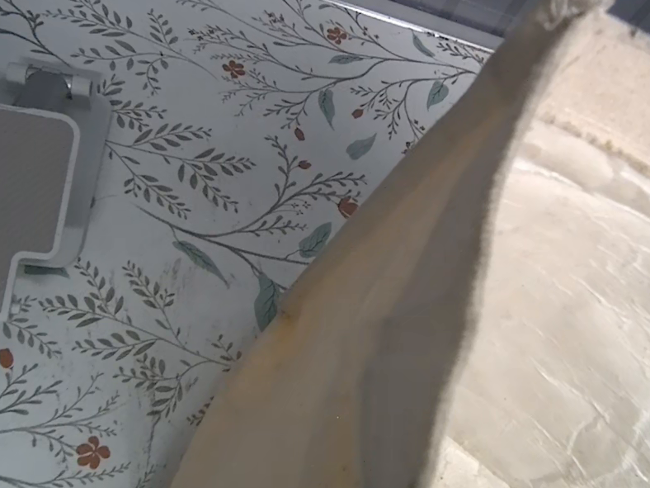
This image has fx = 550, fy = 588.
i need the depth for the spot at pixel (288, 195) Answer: Depth: 0.385 metres.
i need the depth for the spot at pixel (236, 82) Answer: Depth: 0.409 metres.
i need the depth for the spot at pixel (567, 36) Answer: Depth: 0.089 metres.
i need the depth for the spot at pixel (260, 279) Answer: Depth: 0.357 metres.
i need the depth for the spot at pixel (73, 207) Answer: Depth: 0.340 metres.
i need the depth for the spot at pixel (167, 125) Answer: Depth: 0.382 metres.
